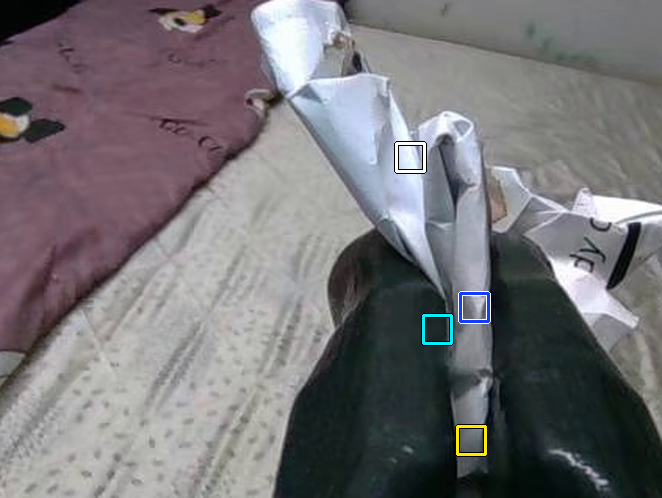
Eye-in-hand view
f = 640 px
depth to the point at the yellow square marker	64 millimeters.
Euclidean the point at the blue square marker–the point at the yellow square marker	14 millimeters.
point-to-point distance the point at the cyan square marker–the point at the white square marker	24 millimeters.
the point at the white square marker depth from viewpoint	78 millimeters.
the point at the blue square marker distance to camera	67 millimeters.
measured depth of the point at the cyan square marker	64 millimeters.
